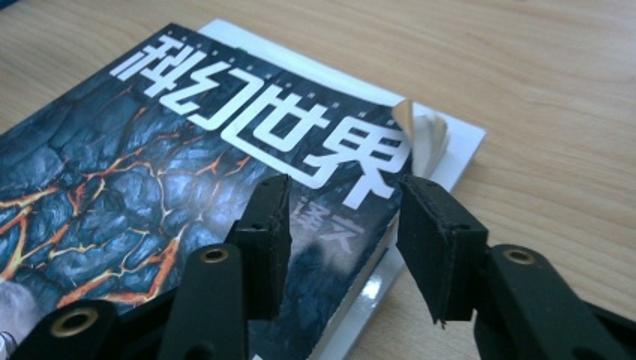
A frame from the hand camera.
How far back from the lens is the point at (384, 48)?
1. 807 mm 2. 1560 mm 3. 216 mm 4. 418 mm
3
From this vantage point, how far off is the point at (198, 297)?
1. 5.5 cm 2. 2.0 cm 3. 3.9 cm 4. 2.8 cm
1
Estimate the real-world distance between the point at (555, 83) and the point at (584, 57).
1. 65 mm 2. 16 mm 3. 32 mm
3
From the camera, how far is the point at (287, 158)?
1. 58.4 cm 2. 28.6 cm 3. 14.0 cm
3
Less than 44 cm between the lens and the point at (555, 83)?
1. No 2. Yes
2
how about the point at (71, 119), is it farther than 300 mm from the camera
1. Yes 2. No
2
